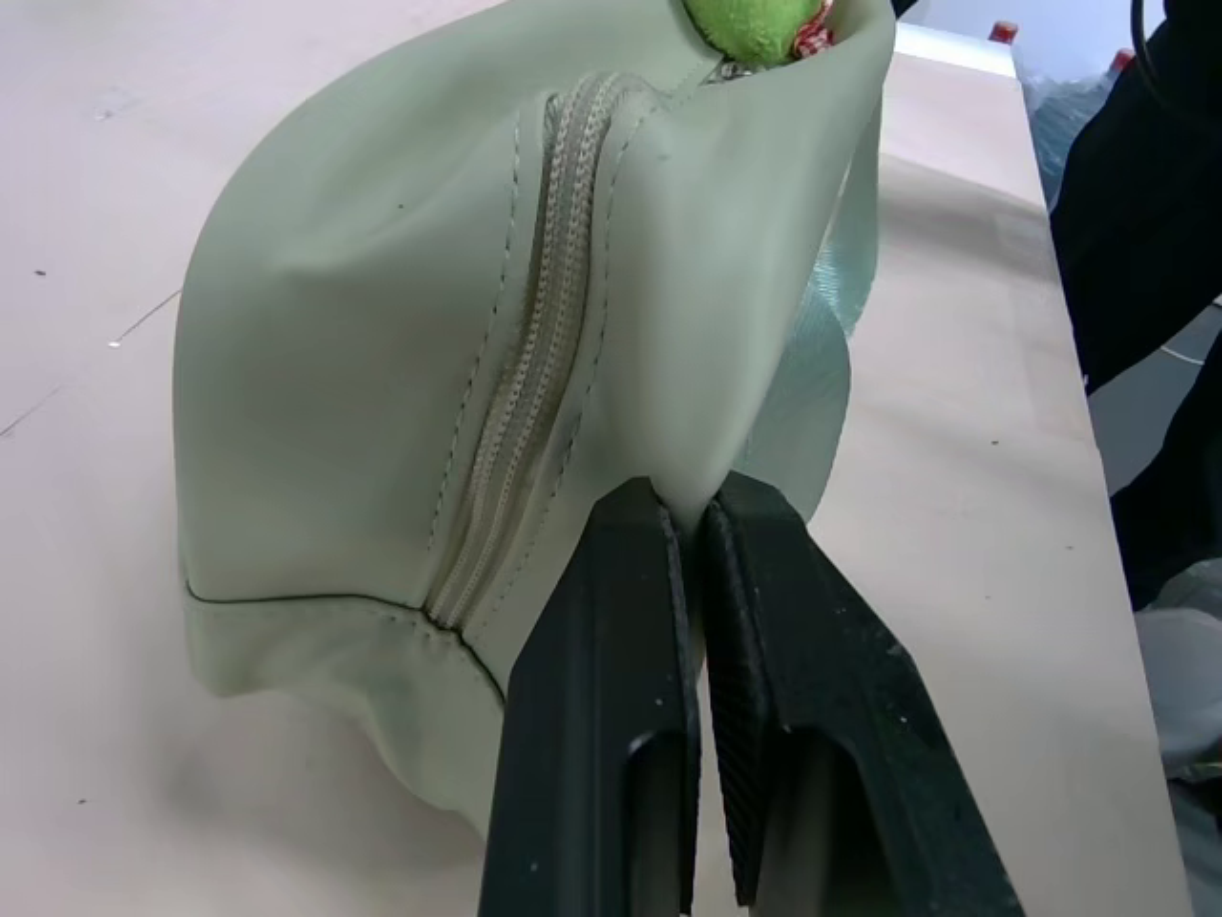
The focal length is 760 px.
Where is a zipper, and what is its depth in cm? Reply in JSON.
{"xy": [531, 386], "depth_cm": 10.2}
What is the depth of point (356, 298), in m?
0.10
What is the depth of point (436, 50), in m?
0.12
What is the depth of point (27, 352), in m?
0.28
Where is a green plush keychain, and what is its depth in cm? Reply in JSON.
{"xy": [753, 29], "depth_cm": 14.6}
